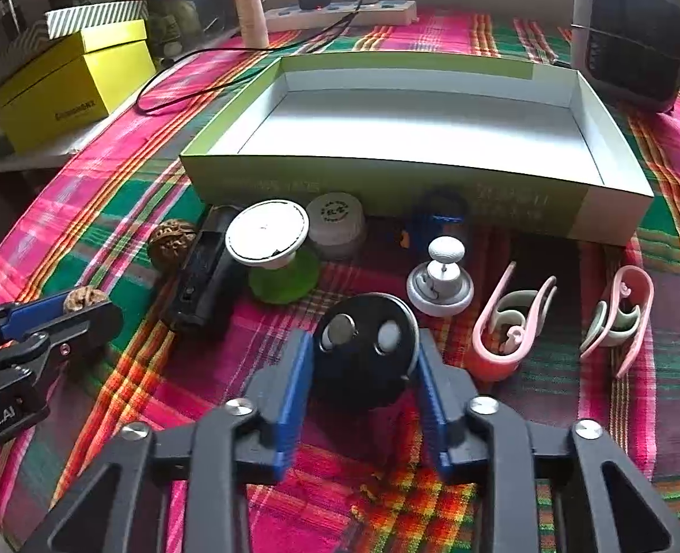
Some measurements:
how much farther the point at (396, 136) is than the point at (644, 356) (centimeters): 11
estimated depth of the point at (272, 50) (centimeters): 38
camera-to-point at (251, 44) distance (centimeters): 38
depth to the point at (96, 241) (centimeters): 20
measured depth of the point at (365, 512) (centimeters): 10
